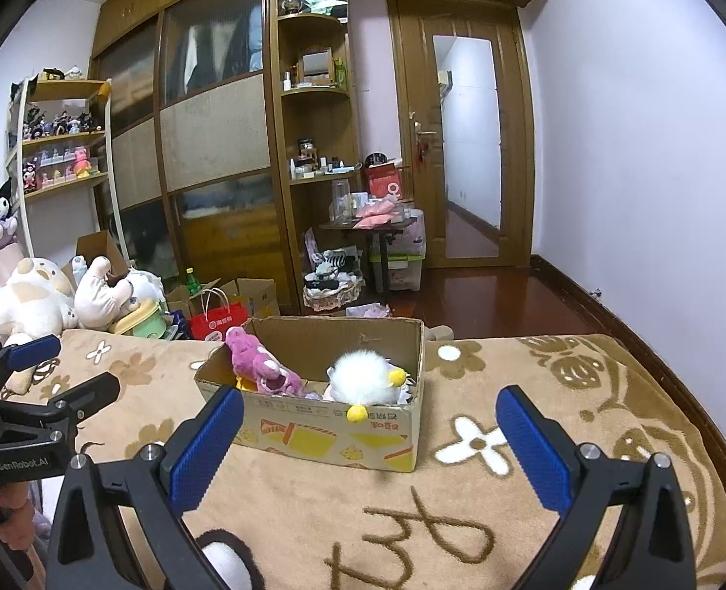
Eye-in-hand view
How much is the distance from pixel (x=289, y=292) to pixel (x=551, y=88)? Measure in m.
Answer: 2.0
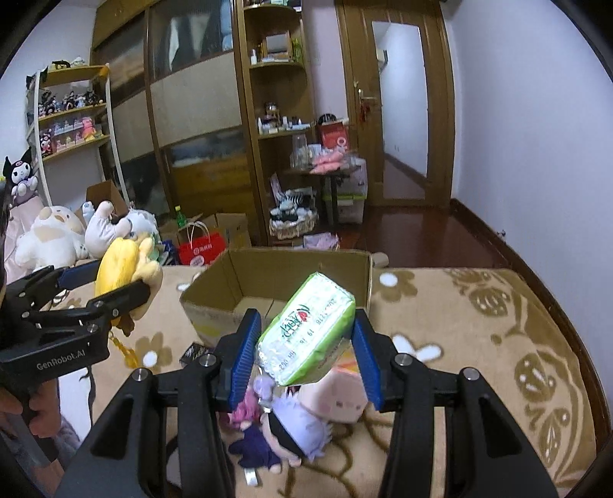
How much is the distance from pixel (x=414, y=197) to pixel (x=442, y=367)? Measure in m.
Answer: 2.0
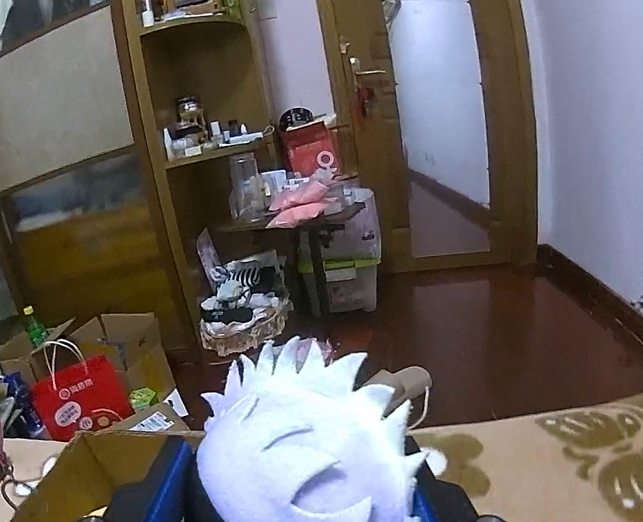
How much is the distance from pixel (x=405, y=303) to pixel (x=158, y=119)? Measure in m.
Answer: 1.2
